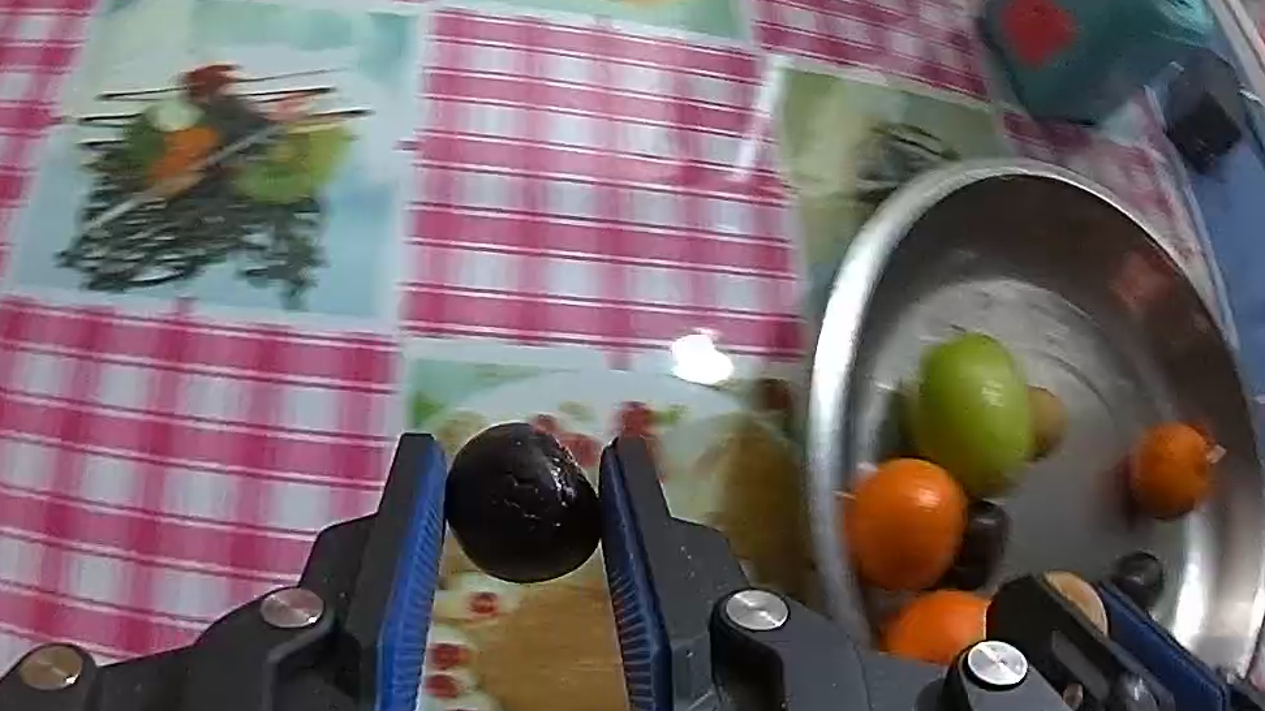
Going by the photo, to move the small dark round fruit at x=524, y=508 to where the bowl at x=1016, y=249 is, would you go right or left?
Answer:
Right.
If the bowl at x=1016, y=249 is the reference, is the small dark round fruit at x=524, y=508 closer to the camera or farther away?
Answer:
Closer.
Suppose the fingers open to 40 mm. Is the small dark round fruit at x=524, y=508 narrow enough to slip between them? Yes or no?
Answer:
Yes.
Which direction in the image, down or up, should the bowl at x=1016, y=249 be moved toward the small dark round fruit at x=524, y=508?
Answer:
Down.
